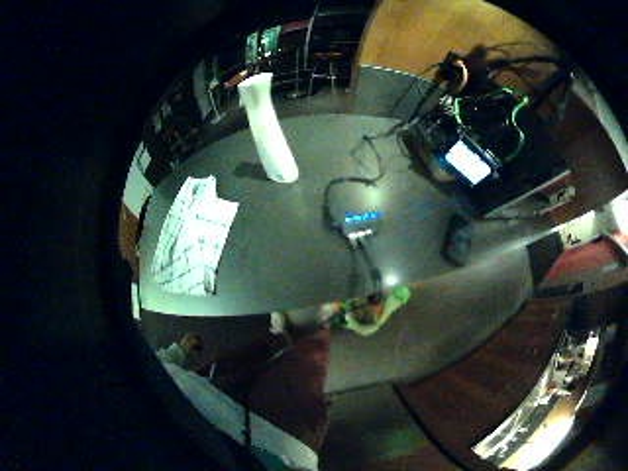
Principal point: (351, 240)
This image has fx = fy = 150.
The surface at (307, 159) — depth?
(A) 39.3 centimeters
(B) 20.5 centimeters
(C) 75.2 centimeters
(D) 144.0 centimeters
(A)
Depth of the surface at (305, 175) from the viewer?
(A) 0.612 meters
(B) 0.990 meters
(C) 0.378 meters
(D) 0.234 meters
(C)
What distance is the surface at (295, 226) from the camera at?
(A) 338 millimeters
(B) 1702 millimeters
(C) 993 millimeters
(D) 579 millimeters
(A)
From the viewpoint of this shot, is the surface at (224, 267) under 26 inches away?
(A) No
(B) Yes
(B)
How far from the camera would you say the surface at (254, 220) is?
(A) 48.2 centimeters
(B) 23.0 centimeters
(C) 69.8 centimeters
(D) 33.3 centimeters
(D)
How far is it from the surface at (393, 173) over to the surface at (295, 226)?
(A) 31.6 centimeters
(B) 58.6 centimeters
(A)
